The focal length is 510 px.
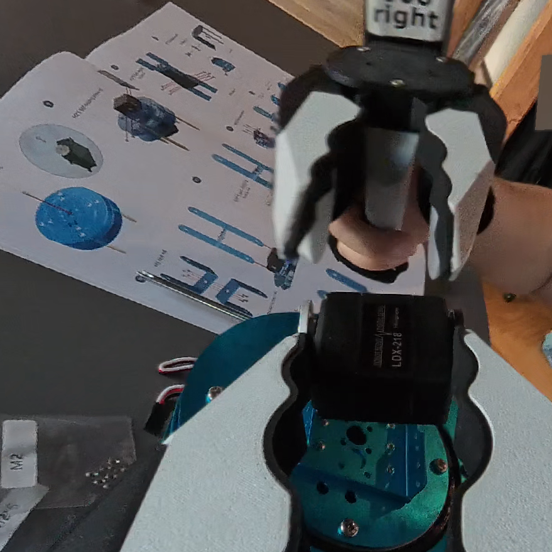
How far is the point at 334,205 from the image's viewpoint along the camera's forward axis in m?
0.242

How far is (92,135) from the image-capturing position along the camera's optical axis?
36.7 cm

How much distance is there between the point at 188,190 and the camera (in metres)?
0.366

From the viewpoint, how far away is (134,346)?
10.50 inches

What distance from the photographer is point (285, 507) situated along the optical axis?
0.075 metres

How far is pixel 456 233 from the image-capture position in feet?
0.567

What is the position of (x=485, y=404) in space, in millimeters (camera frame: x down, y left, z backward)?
(25, -42, -92)

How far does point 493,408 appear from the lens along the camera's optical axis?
0.091m

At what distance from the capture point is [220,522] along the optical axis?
7.5cm

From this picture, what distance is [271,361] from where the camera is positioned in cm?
12.0
